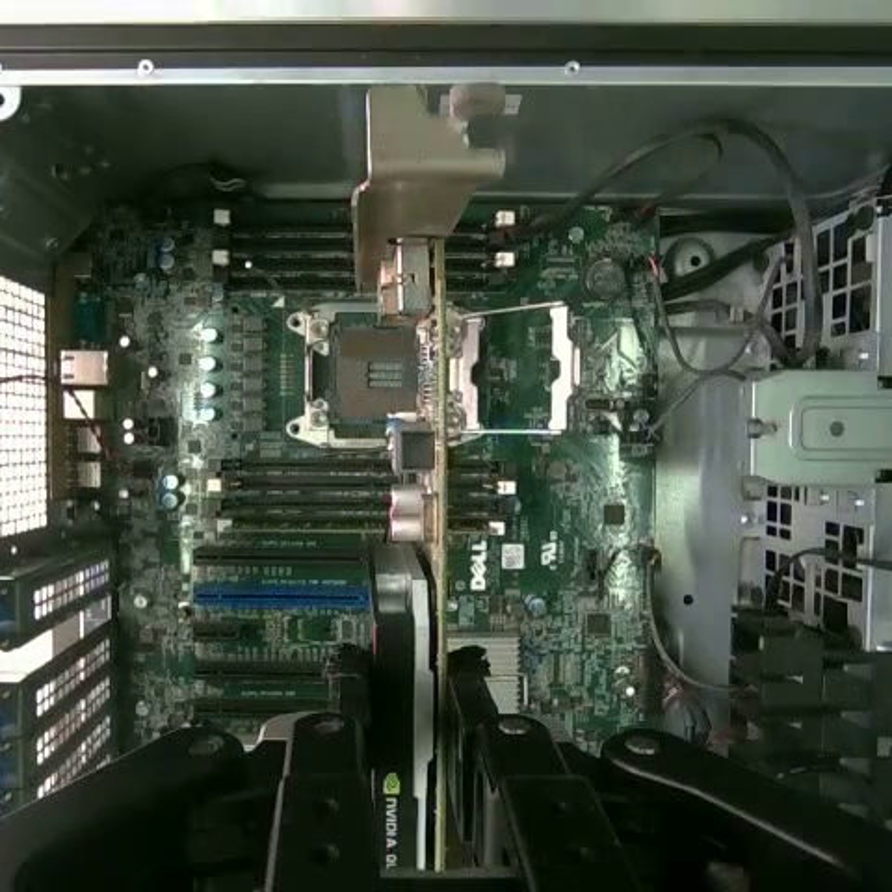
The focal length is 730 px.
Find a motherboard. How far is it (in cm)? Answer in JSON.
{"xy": [246, 432], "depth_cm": 38.9}
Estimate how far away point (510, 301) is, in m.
0.38
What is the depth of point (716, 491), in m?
0.40
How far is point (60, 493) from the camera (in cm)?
36.3
